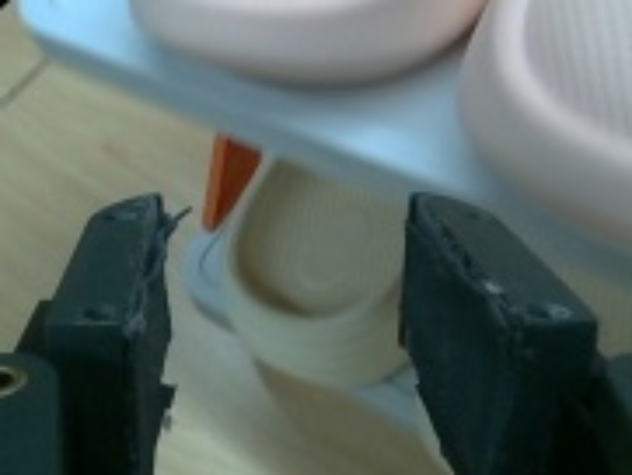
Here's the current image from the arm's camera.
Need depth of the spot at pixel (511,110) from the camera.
6.1 inches
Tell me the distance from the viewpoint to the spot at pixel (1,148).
16.7 inches
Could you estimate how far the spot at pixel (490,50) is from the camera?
6.4 inches
